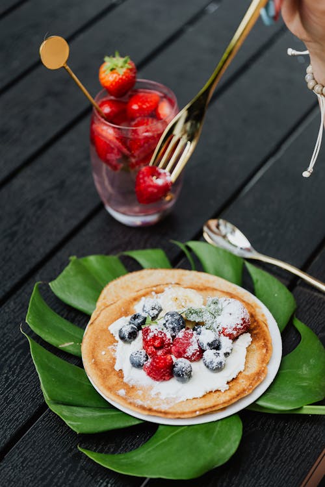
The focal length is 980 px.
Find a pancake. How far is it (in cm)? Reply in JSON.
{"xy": [125, 306], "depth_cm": 83.3}
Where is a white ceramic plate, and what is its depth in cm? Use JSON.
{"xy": [233, 406], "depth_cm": 76.3}
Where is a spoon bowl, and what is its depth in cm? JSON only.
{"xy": [228, 237], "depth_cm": 92.0}
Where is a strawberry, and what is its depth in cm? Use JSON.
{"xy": [117, 74], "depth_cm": 88.8}
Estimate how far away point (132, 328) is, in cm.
79.9
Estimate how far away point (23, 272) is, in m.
0.900
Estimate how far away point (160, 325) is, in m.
0.796
